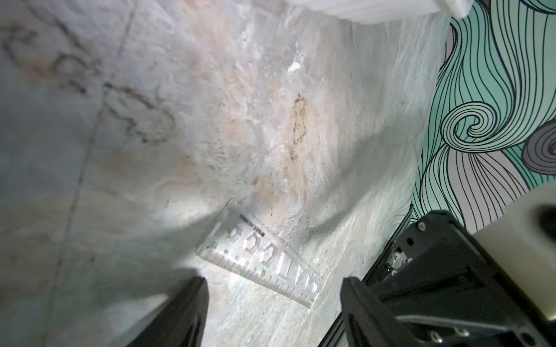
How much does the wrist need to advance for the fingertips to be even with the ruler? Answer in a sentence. Along where the gripper points, the separation between its tips and the ruler is 0.022 metres.
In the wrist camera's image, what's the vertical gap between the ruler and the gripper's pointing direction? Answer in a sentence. To bring the jaws onto the ruler vertically in the wrist view, the gripper should travel 0.003 metres up.
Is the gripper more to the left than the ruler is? no
